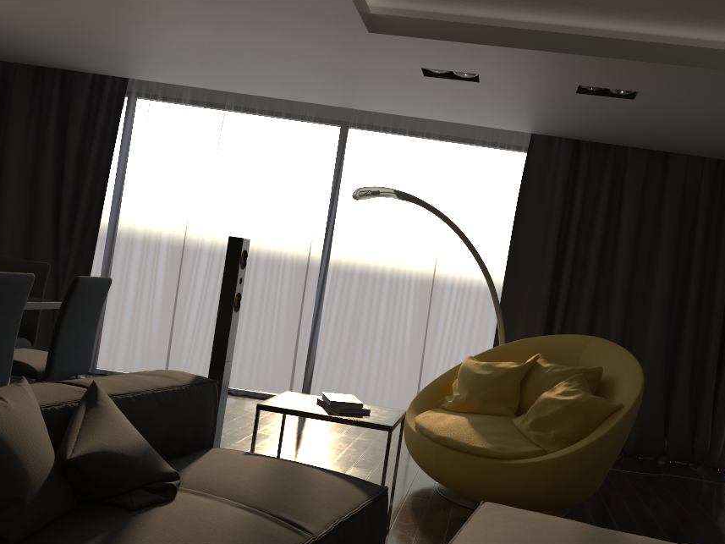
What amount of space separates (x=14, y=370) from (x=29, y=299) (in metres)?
0.64

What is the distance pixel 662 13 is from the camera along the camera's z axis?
3.62 m

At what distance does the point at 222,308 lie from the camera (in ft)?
11.5

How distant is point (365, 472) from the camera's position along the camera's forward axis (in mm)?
4520

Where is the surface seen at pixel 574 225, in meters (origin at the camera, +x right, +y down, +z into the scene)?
(1.72, -0.38, 5.92)

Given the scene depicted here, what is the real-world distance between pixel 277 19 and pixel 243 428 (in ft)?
9.07

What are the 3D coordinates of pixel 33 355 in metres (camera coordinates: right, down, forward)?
(-1.79, 0.46, 4.21)

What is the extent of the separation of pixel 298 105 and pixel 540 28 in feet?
9.65

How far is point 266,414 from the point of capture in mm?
5900

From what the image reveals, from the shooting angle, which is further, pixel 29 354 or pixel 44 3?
pixel 44 3

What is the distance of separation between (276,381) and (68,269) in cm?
198

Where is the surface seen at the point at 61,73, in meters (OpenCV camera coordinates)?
(-2.54, -1.69, 6.53)

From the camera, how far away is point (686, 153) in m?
5.70

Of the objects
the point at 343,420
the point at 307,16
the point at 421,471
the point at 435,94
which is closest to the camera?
the point at 343,420

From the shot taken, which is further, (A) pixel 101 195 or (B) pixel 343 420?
(A) pixel 101 195

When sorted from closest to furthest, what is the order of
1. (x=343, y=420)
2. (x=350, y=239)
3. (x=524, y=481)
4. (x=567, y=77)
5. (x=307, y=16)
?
(x=343, y=420), (x=524, y=481), (x=307, y=16), (x=567, y=77), (x=350, y=239)

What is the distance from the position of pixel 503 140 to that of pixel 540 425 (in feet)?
10.3

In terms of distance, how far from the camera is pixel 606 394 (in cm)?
421

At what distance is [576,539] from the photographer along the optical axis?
2320 mm

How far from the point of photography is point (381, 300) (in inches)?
253

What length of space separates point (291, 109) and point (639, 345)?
3583mm

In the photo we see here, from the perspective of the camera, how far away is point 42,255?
21.5 ft
